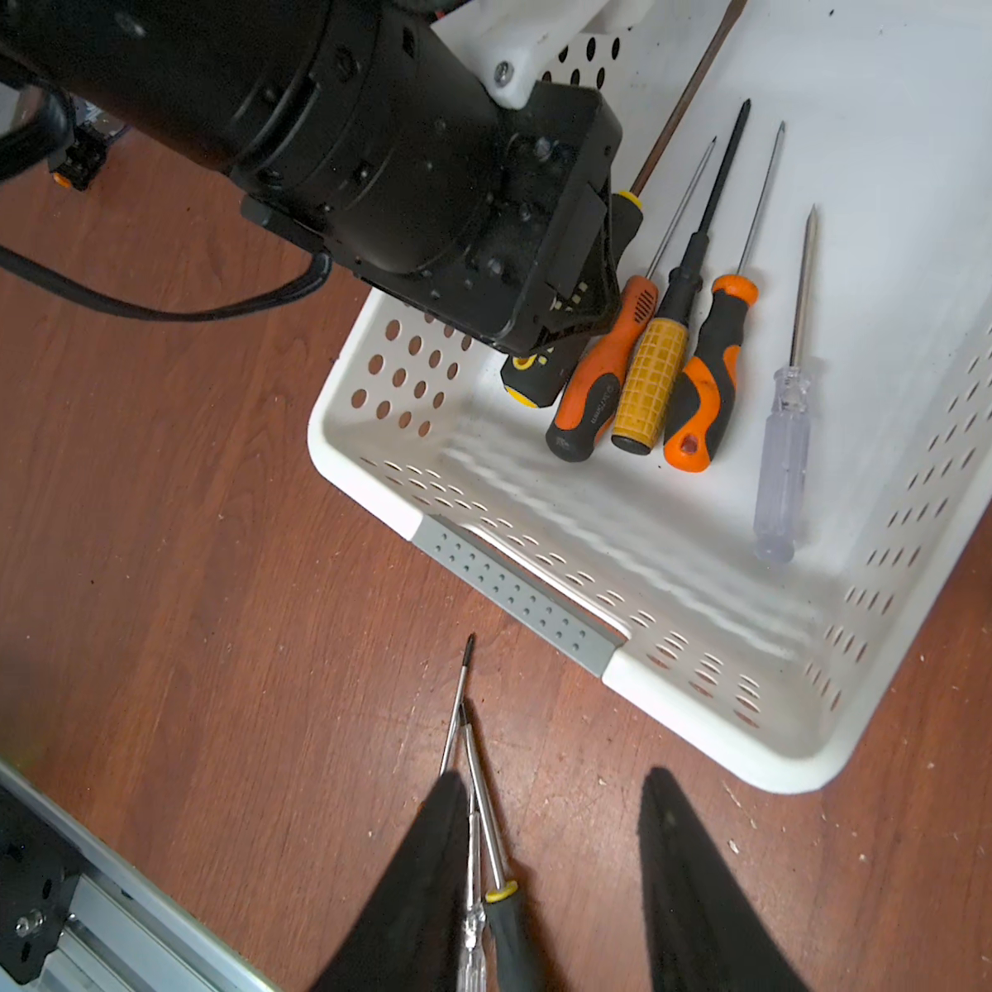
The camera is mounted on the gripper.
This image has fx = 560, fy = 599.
horizontal and vertical gripper correction for the white perforated bin @ (x=990, y=126):
0.181 m right; 0.108 m up.
end effector lateral offset to the flat-blade screwdriver @ (x=780, y=487):
0.096 m right.
axial distance tip to the flat-blade screwdriver @ (x=780, y=487):
0.144 m.
the white perforated bin @ (x=990, y=126) depth along approach from the jaw tips:
0.201 m.
